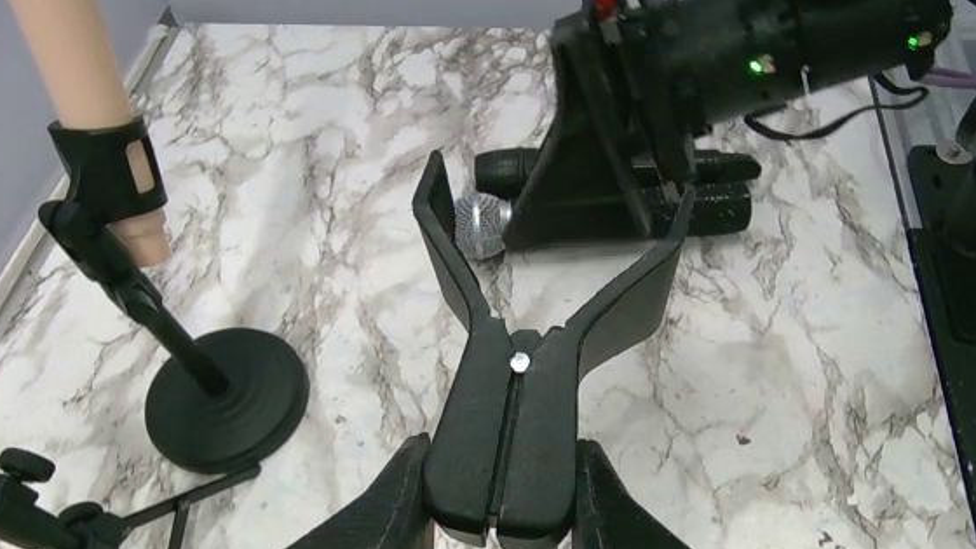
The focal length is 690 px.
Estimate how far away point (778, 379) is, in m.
0.482
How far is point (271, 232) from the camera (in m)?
0.571
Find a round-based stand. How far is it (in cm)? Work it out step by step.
Location: (210, 434)
Opposite edges: (161, 451), (294, 351)
Size in the image = √((294 - 161)² + (451 - 351)²) = 166 px
Physical size ≈ 10.9 cm
Depth = focal length × physical size / size in the image = 690 × 10.9 / 166 = 45.3 cm
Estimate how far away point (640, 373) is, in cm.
48.8
